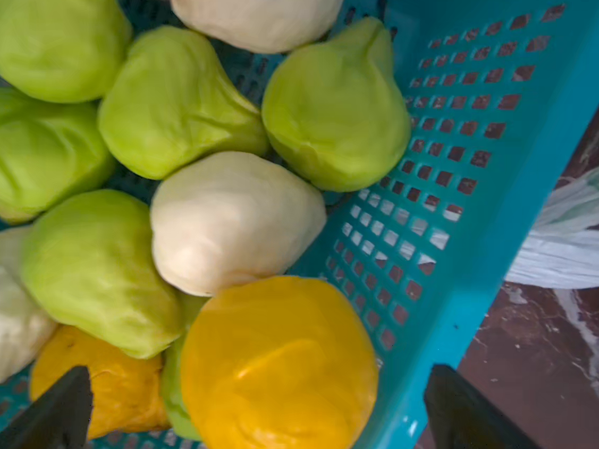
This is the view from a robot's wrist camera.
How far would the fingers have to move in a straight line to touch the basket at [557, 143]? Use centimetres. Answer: My estimate: 11.2 centimetres.
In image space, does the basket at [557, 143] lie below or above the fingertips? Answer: The basket at [557, 143] appears above the fingertips in the photo.
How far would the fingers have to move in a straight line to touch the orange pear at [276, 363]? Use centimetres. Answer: My estimate: 1.3 centimetres.
